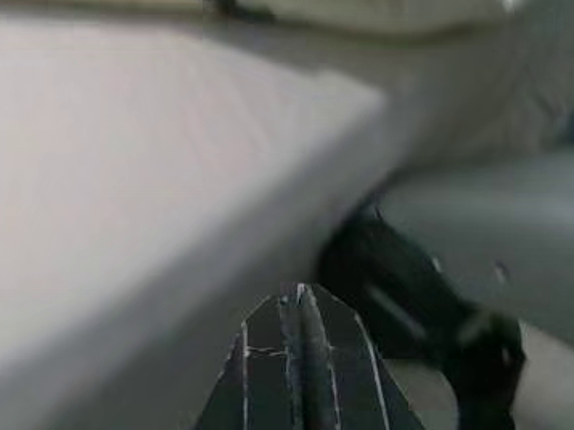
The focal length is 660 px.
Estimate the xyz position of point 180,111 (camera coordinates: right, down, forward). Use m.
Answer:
(-0.042, -0.041, 0.258)

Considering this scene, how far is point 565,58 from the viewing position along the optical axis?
16.84 inches

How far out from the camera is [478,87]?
34.6cm

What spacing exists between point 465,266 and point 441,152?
7.6 cm

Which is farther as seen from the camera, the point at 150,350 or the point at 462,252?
the point at 462,252

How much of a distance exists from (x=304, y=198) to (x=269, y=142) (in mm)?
26

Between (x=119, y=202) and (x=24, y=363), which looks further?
(x=119, y=202)

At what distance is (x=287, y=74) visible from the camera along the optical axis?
0.28m

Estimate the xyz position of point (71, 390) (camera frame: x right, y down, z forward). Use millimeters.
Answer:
(-69, 56, 201)

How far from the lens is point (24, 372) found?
19.0 cm

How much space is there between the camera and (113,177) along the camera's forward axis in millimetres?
233

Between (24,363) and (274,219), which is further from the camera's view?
(274,219)

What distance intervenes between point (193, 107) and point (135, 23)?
5.5 centimetres

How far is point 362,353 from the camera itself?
0.09 m

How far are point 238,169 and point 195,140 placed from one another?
21 millimetres

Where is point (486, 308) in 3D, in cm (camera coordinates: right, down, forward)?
(9.0, 4.3, 30.9)

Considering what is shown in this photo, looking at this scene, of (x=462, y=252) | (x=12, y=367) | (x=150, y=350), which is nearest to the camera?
(x=12, y=367)

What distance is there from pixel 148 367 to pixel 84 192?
67mm

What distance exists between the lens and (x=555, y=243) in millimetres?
260

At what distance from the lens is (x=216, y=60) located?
11.00 inches

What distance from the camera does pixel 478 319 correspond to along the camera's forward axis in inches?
12.54

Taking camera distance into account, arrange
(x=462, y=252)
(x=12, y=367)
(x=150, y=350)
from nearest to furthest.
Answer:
(x=12, y=367), (x=150, y=350), (x=462, y=252)

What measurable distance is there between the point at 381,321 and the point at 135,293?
0.478ft
